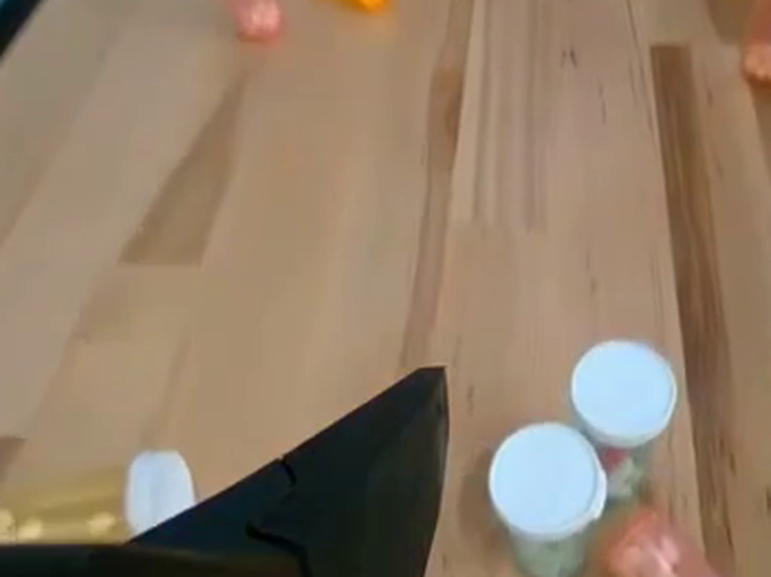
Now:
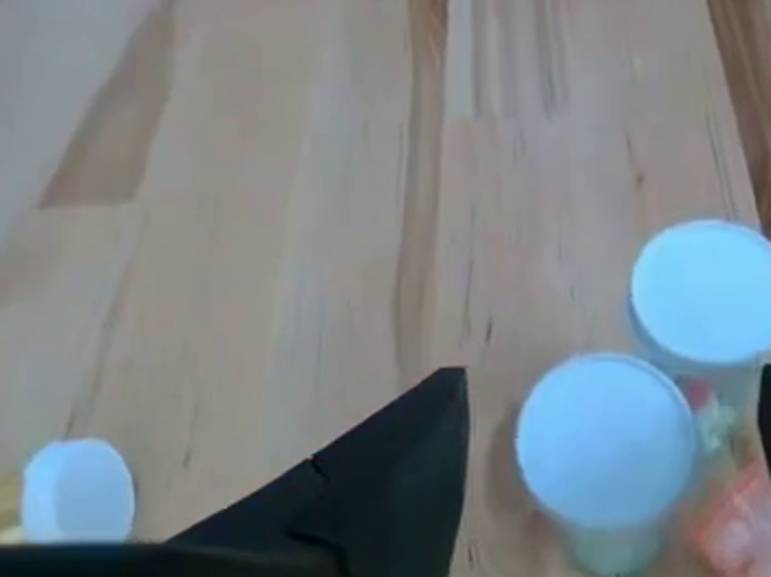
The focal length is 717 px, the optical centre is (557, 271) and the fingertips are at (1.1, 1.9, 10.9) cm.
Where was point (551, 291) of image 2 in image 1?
[518, 371]
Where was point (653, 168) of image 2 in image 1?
[603, 276]
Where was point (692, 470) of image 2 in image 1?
[604, 511]
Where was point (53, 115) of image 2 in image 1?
[134, 187]
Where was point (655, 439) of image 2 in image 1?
[578, 487]
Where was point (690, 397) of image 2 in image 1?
[605, 460]
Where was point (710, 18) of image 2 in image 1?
[661, 157]
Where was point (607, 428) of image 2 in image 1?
[548, 475]
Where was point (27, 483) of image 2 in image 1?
[130, 480]
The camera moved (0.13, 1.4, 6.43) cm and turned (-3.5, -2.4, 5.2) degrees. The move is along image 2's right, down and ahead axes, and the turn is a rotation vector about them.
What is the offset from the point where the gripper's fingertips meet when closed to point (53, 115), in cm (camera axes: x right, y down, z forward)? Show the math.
In image 1: (134, 187)
Lens distortion: small
Corrected for the turn = (134, 187) rotated by (3.5, 2.4, -5.2) degrees = (163, 182)
Parallax in x = 163 - 53 = 110 px
Pixels from centre = 163 - 557 = -394 px
Depth = (focal length * move right - pixels from centre * move ahead) / parallax = (717 * 0.13 - (-394) * 6.43) / 110 = (93.21 - (-2533.42)) / 110 = 2626.63 / 110 = 23.9 cm
Right of the camera ~ -17.0 cm
Down from the camera ~ -5.2 cm
Offset = (right, down, depth) - fingertips = (-17.0, -5.2, 23.9) - (1.1, 1.9, 10.9) = (-18.1, -7.1, 13.0) cm
If I closed now, would that point be between the fingertips? no
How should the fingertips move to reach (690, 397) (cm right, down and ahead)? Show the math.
In image 1: (605, 460)
Lens distortion: small
Corrected for the turn = (605, 460) rotated by (3.5, 2.4, -5.2) degrees = (649, 408)
Parallax in x = 649 - 690 = -41 px
Pixels from centre = 649 - 557 = 92 px
Depth = (focal length * move right - pixels from centre * move ahead) / parallax = (717 * 0.13 - 92 * 6.43) / (-41) = (93.21 - 591.56) / (-41) = -498.35 / (-41) = 12.2 cm
Right of the camera = (x - centre x) * depth / focal length = (690 - 557) * 12.2 / 717 = 2.3 cm
Down from the camera = (y - centre y) * depth / focal length = (397 - 271) * 12.2 / 717 = 2.1 cm
Offset = (right, down, depth) - fingertips = (2.3, 2.1, 12.2) - (1.1, 1.9, 10.9) = (1.2, 0.2, 1.3) cm
If I closed now, would that point be between the fingertips? maybe
